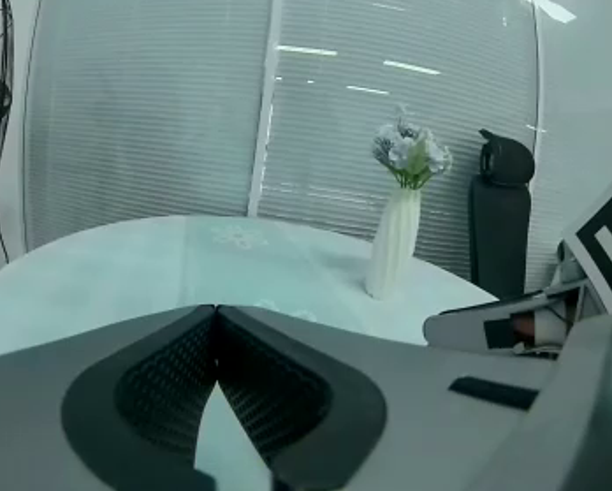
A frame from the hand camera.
> Is it the spot at (405, 206) or the spot at (182, 187) that's closer to the camera?
spot at (405, 206)
> Is it the spot at (37, 141) or the spot at (43, 298) that's closer to the camera?
spot at (43, 298)
> Judge whether the spot at (238, 46) lies more than 40 cm away from the camera. Reply YES or NO.
YES
> The spot at (350, 57): more than 190 cm from the lens or not? Reply YES or NO.
NO
> So how far away from us is the spot at (250, 201) in this picture, in centimeters? Number only.
88.9
